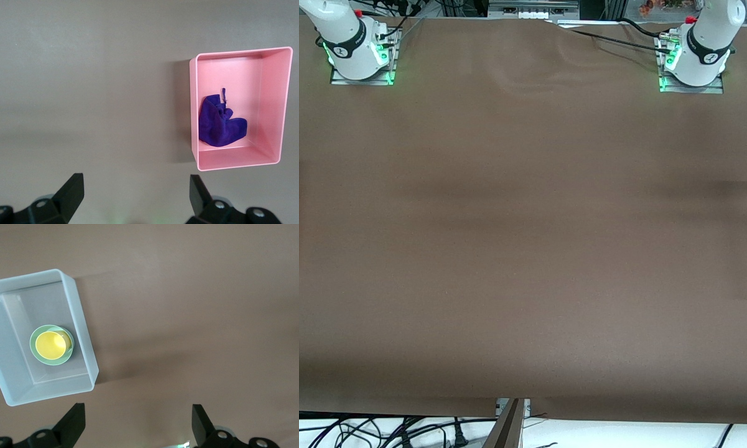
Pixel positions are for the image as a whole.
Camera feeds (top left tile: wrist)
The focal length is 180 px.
Input: Would you say the cloth seen at <217, 126> is left or right of the gripper?
Output: right
Input: Distance the end effector must still advance to draw even with the cloth seen at <217, 126>? (Unit: millimeters) Just the number.
Output: 386
